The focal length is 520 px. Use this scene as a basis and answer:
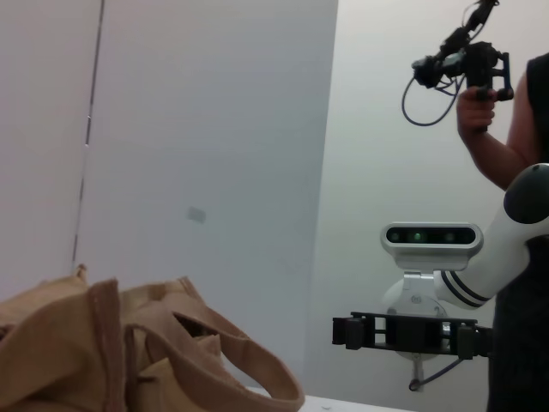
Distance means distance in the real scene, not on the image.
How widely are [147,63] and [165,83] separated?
0.045m

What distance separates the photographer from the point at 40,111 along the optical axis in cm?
70.5

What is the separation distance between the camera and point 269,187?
0.784 meters

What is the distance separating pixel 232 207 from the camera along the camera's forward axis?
2.599ft

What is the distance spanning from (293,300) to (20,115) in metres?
0.445

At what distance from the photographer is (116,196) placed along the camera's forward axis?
82.4 centimetres

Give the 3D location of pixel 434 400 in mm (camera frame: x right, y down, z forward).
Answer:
(438, 508, 1395)

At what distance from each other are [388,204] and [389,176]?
7.6 cm

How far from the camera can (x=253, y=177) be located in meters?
0.789

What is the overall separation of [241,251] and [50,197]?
0.281 meters

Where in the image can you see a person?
[515, 129]

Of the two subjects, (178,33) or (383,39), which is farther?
(383,39)

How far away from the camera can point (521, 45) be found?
1.558 m

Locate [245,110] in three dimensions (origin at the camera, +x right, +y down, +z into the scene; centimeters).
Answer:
(-3.5, -15.0, 79.7)

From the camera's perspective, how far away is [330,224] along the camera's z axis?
1419mm

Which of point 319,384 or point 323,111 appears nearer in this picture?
point 323,111

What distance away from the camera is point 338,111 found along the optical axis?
1427 mm

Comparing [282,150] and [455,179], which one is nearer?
[282,150]
